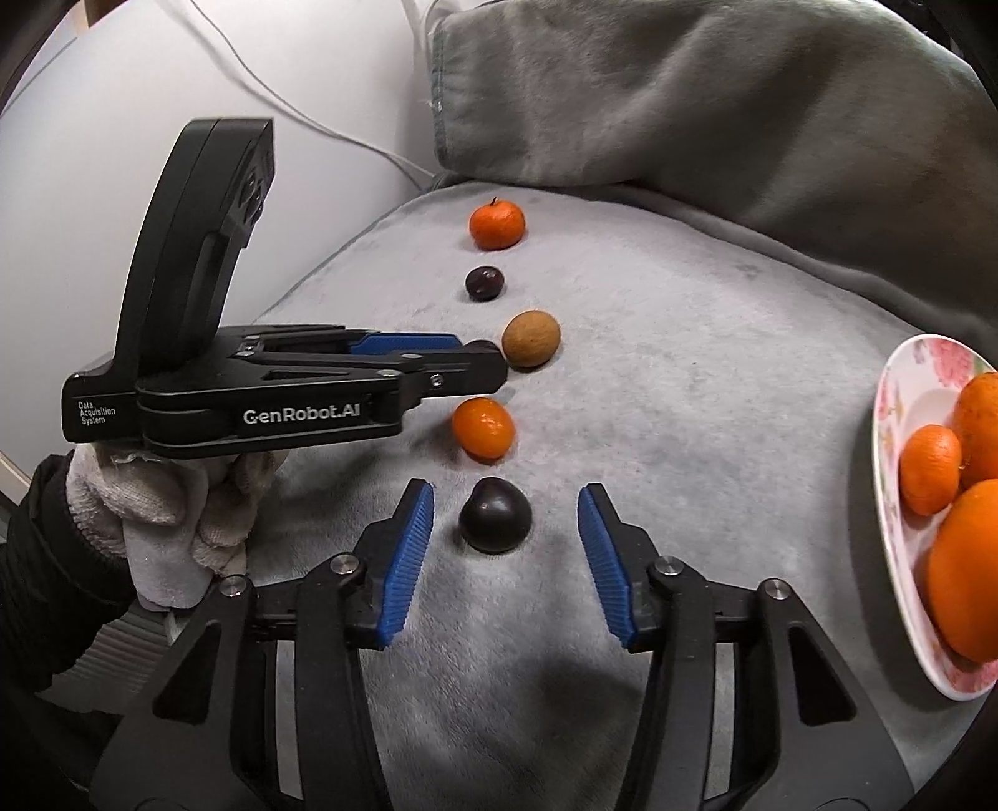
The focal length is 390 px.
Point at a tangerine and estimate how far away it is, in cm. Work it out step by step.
Position in the image: (483, 426)
Edge pixels: (462, 402), (504, 453)
Apparent span = sqrt((504 - 462)^2 + (453 - 402)^2) = 66 px
Physical span: about 2.8 cm
Distance from the camera = focal length * physical span / apparent span = 390 * 2.8 / 66 = 16.5 cm
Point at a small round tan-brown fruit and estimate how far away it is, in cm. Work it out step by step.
Position in the image: (531, 336)
Edge pixels: (519, 314), (543, 363)
Apparent span = sqrt((543 - 519)^2 + (363 - 314)^2) = 55 px
Physical span: about 2.7 cm
Distance from the camera = focal length * physical span / apparent span = 390 * 2.7 / 55 = 19.1 cm
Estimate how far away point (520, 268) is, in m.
0.246
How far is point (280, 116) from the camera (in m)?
0.236
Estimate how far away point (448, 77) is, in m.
0.268
